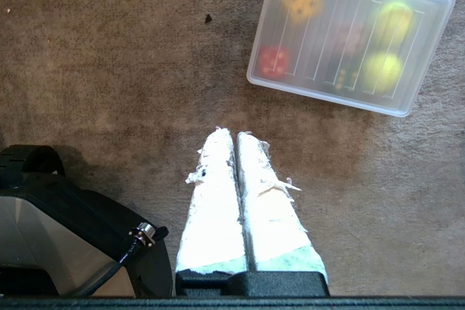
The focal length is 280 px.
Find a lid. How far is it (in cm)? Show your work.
Position in the image: (343, 51)
Opposite edges: (259, 20), (430, 59)
Size in pixels = √((430 - 259)² + (59 - 20)²) = 175 px
Actual size ≈ 27.3 cm
Depth = focal length · actual size / size in pixels = 280 · 27.3 / 175 = 43.7 cm
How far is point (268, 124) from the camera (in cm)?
53.5
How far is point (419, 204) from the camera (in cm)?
58.2
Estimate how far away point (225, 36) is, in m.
0.494
